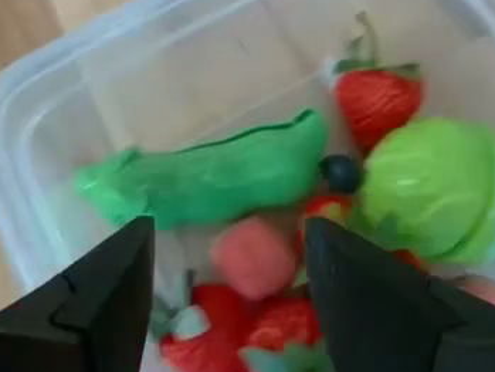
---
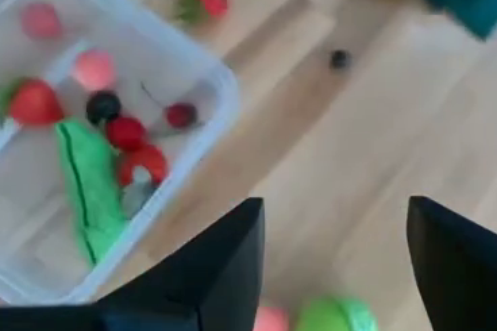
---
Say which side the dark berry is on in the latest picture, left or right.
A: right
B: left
B

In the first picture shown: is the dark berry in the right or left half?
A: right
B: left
A

